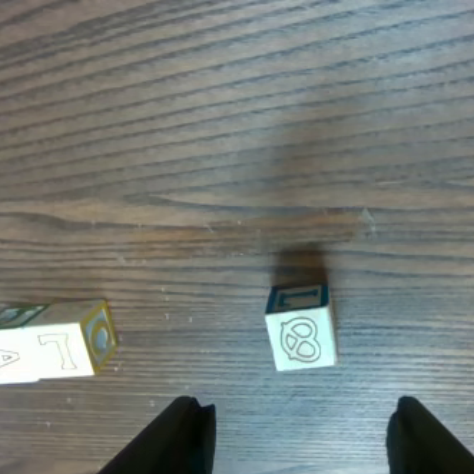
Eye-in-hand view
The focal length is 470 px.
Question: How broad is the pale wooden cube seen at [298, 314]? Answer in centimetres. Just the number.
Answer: 3.0

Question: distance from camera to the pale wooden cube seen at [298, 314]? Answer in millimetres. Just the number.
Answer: 208

